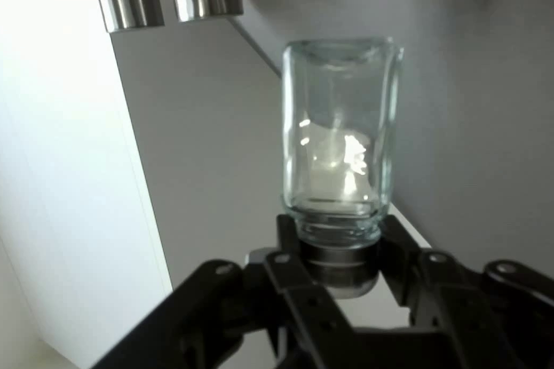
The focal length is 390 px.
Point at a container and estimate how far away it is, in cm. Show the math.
Position in the image: (342, 127)
Edge pixels: (283, 164), (391, 169)
Apparent span = √((391 − 283)² + (169 − 164)²) = 108 px
Actual span ≈ 4.1 cm
Distance from the camera = focal length × actual span / apparent span = 390 × 4.1 / 108 = 14.8 cm
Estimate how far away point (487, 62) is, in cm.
20.4
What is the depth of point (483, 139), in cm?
23.6
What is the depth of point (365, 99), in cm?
14.0
